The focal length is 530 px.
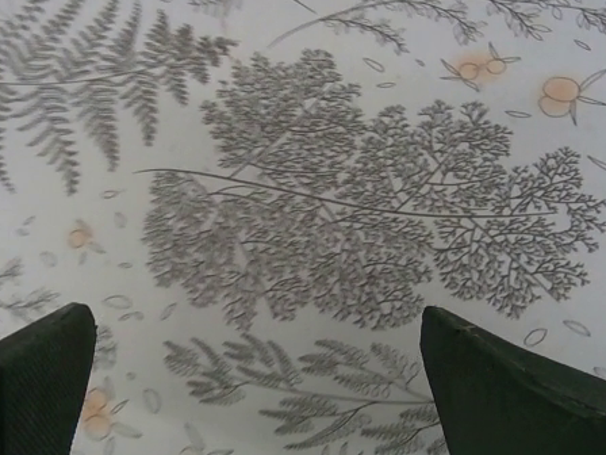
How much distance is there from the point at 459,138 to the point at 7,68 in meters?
0.20

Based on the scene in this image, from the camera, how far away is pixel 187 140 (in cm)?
20.7

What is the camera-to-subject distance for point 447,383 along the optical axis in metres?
0.13

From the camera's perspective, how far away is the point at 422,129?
19.3cm

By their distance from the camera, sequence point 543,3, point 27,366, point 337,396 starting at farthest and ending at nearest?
point 543,3 → point 337,396 → point 27,366

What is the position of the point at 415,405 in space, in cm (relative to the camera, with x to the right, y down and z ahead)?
(3.6, 5.6, 16.9)

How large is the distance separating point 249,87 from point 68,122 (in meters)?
0.08

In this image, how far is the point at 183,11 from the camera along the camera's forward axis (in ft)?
0.73

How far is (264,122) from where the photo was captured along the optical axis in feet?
0.67

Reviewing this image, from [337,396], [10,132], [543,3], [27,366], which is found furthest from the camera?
[10,132]

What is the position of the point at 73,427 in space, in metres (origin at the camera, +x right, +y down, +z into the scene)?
(-0.058, 0.050, 0.127)

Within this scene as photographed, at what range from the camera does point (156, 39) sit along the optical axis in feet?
0.73

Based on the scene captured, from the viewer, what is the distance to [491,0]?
20.2 centimetres

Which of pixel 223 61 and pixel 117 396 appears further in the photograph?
pixel 223 61

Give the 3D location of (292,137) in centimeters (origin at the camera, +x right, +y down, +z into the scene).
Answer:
(-0.4, -3.3, 20.0)

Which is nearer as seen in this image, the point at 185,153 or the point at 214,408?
the point at 214,408

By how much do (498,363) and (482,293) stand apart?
3.02 inches

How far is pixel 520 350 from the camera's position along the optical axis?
0.361ft

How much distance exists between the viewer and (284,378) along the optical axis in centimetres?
17.8

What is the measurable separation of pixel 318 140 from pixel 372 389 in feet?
0.29

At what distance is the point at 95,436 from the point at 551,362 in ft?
0.50

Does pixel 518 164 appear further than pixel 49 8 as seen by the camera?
No
